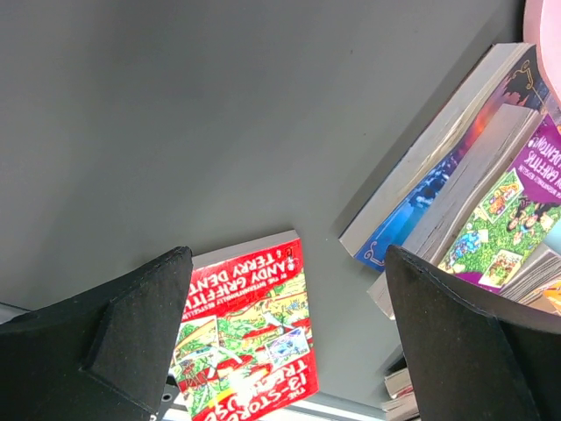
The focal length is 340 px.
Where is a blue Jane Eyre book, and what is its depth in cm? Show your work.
Location: (505, 78)
Edge pixels: (347, 250), (536, 59)
Apparent span = sqrt((536 - 347)^2 + (250 - 59)^2) = 269 px
Physical span: about 21.0 cm
Distance = focal length * physical span / apparent span = 340 * 21.0 / 269 = 26.5 cm
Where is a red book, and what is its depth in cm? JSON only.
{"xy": [244, 360], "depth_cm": 31.2}
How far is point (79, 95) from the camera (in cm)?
20.9
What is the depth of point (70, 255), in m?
0.246
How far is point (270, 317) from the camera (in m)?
0.303
